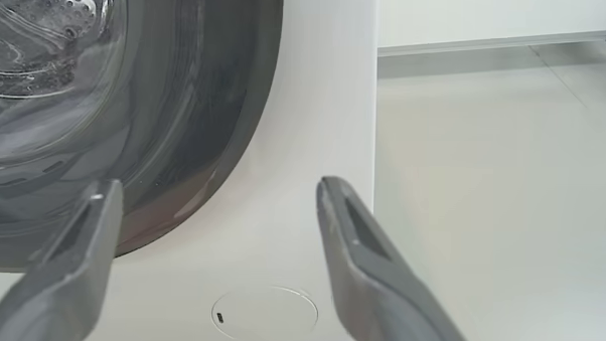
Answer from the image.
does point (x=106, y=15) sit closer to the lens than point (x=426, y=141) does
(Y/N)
Y

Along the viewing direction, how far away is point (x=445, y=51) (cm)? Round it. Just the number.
112

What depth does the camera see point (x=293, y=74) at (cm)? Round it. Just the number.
38

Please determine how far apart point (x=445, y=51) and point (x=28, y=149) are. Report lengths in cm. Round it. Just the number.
94

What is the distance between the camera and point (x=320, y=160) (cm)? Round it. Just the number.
43

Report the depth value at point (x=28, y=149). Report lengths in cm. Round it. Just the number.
39

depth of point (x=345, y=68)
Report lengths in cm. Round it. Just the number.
38

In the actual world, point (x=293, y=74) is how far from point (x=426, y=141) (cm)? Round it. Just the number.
63

